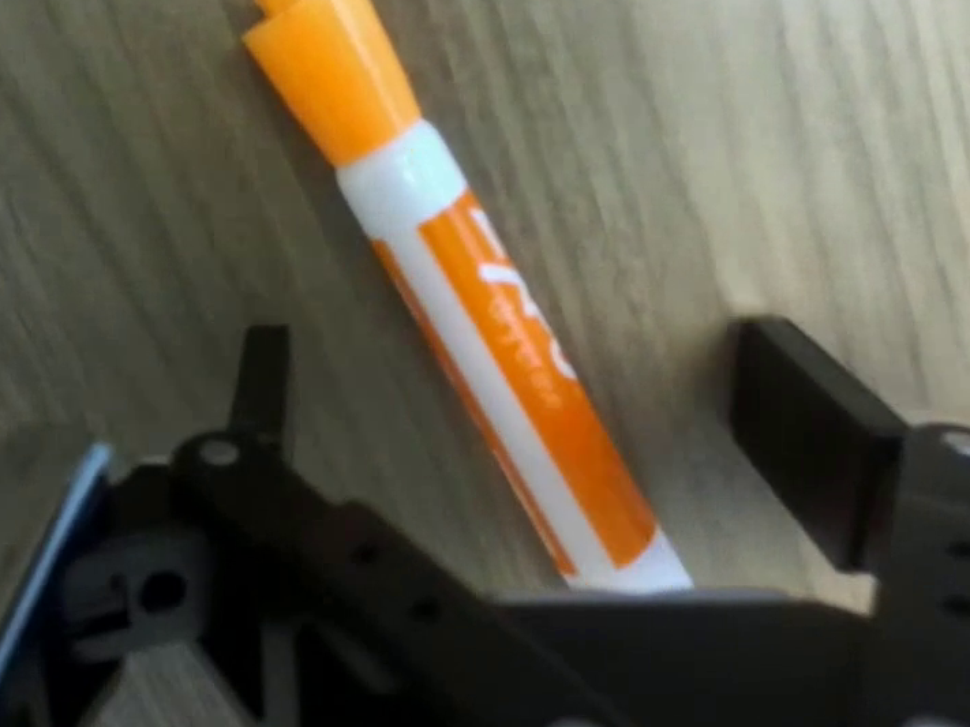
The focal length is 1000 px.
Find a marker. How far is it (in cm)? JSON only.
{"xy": [482, 323], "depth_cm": 15.7}
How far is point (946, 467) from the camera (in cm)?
11.2
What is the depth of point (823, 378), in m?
0.141
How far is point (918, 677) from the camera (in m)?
0.077
